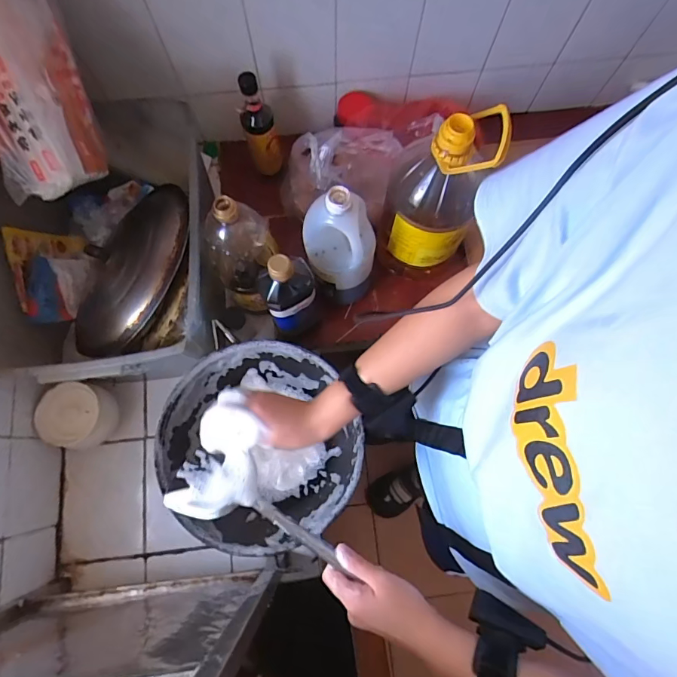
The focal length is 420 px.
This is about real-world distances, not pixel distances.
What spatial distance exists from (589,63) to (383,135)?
1.438 feet

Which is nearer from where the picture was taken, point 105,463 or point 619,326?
point 619,326

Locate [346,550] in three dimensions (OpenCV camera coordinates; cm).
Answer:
(0.9, 23.0, 45.3)

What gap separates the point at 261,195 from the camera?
2.970ft

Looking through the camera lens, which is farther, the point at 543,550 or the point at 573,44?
the point at 573,44

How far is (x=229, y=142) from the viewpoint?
901mm

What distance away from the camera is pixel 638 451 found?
9.21 inches

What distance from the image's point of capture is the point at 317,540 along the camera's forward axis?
45.9cm

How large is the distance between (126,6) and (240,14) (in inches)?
6.74

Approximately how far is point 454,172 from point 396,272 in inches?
10.90

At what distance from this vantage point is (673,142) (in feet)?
0.696

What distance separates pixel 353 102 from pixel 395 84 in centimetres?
9.8

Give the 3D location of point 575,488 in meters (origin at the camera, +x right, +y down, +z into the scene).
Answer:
(0.154, 0.097, 0.273)

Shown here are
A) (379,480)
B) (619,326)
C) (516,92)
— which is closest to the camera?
(619,326)

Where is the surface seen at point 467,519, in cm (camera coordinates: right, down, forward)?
(15.0, 21.2, 49.0)

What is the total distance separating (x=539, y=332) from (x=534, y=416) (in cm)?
6.5

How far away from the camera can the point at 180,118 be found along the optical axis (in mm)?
691

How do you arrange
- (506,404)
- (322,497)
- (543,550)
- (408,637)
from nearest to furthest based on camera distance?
1. (543,550)
2. (506,404)
3. (408,637)
4. (322,497)

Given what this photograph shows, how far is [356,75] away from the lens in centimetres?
80.3

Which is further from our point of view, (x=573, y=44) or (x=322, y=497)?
(x=573, y=44)

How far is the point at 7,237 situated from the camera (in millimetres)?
661

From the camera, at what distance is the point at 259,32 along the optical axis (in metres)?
0.701

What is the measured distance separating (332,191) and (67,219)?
0.539 metres
